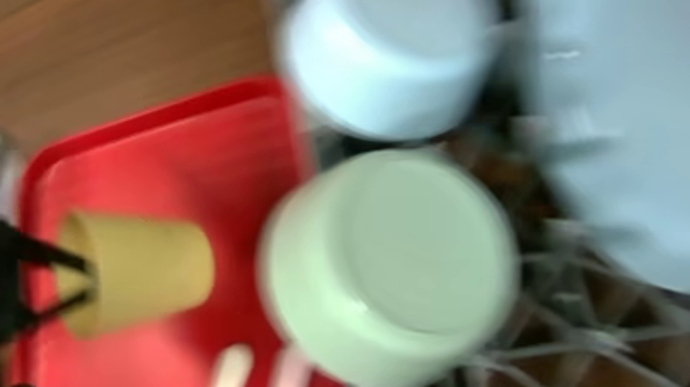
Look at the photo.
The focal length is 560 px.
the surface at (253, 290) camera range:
40.1cm
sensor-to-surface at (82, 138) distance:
47.5cm
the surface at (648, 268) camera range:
26.3cm
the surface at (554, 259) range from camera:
33.8cm
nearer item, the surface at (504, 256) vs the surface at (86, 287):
the surface at (504, 256)
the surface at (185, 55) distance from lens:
47.6cm
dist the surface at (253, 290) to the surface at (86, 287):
12.7cm
